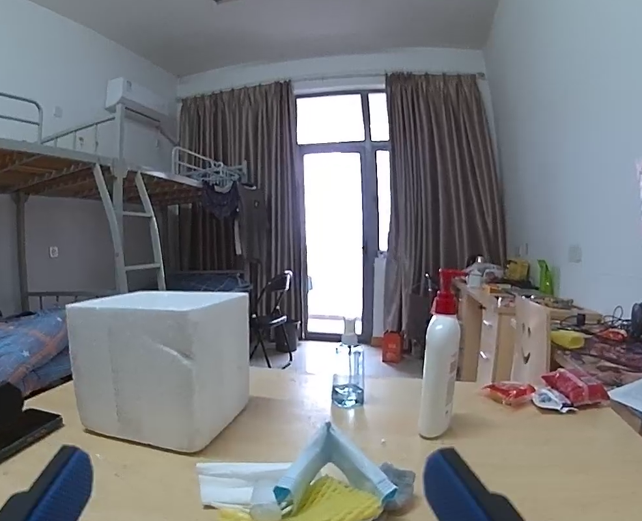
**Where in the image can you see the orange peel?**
No orange peel visible

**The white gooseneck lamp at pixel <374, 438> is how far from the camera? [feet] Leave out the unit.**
Not found

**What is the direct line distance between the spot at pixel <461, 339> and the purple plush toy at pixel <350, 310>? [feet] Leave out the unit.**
Purple plush toy not visible

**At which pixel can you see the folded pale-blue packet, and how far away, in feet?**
<352, 460>, 1.0 feet

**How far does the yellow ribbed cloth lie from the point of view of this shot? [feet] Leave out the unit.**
0.8

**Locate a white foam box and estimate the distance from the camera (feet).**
<159, 367>, 1.2 feet

